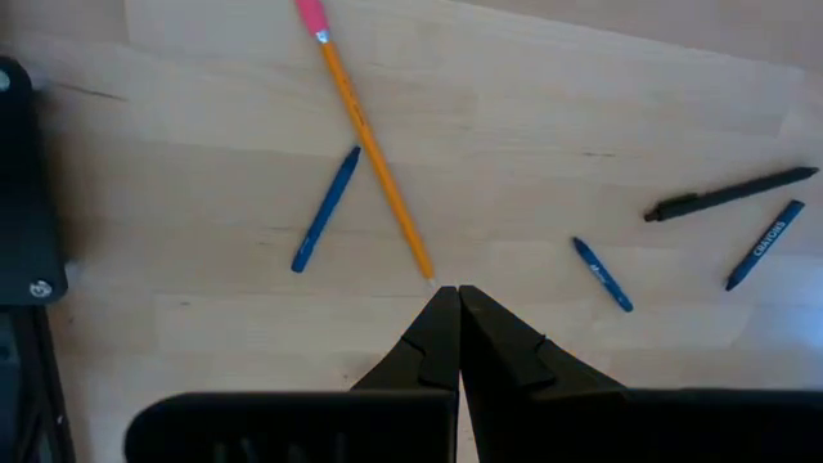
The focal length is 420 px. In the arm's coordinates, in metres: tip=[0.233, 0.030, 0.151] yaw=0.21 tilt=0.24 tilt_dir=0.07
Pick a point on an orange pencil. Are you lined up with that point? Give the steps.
Orange pencil: at (374, 148)
Where the gripper would land: (369, 170)
Gap right in the image ~ 0.003 m
Gap up in the image ~ 0.015 m
Image right, in the arm's axes = (cos(yaw), sin(yaw)) = (cos(0.21), sin(0.21)) = (0.978, 0.208)
Image up, in the arm's axes = (-sin(yaw), cos(yaw)) = (-0.208, 0.978)
Move = gap right * image right + gap up * image up = 0.003 * (0.978, 0.208) + 0.015 * (-0.208, 0.978) = (0.000, 0.015) m
New position = tip + move = (0.233, 0.030) + (0.000, 0.015) = (0.233, 0.045) m
Distance to move = sqrt(0.000**2 + 0.015**2) = 0.015 m
Lined up (within 0.02 m)? 0.015 < 0.02, so yes
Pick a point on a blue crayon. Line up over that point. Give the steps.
Blue crayon: at (324, 208)
Where the gripper would land: (369, 170)
Gap right in the image ~ -0.029 m
Gap up in the image ~ -0.021 m
Image right, in the arm's axes = (cos(yaw), sin(yaw)) = (cos(0.21), sin(0.21)) = (0.978, 0.208)
Image up, in the arm's axes = (-sin(yaw), cos(yaw)) = (-0.208, 0.978)
Move = gap right * image right + gap up * image up = -0.029 * (0.978, 0.208) + (-0.021) * (-0.208, 0.978) = (-0.024, -0.027) m
New position = tip + move = (0.233, 0.030) + (-0.024, -0.027) = (0.209, 0.003) m
Distance to move = sqrt((-0.024)**2 + (-0.027)**2) = 0.036 m
Lined up to begin with (within 0.02 m)? 0.036 >= 0.02, so no
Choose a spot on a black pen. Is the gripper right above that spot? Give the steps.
Black pen: at (732, 193)
Where the gripper would land: (369, 170)
Gap right in the image ~ 0.275 m
Gap up in the image ~ -0.031 m
Image right, in the arm's axes = (cos(yaw), sin(yaw)) = (cos(0.21), sin(0.21)) = (0.978, 0.208)
Image up, in the arm's axes = (-sin(yaw), cos(yaw)) = (-0.208, 0.978)
Move = gap right * image right + gap up * image up = 0.275 * (0.978, 0.208) + (-0.031) * (-0.208, 0.978) = (0.275, 0.027) m
New position = tip + move = (0.233, 0.030) + (0.275, 0.027) = (0.508, 0.057) m
Distance to move = sqrt(0.275**2 + 0.027**2) = 0.276 m
Lined up (within 0.02 m)? 0.276 >= 0.02, so no
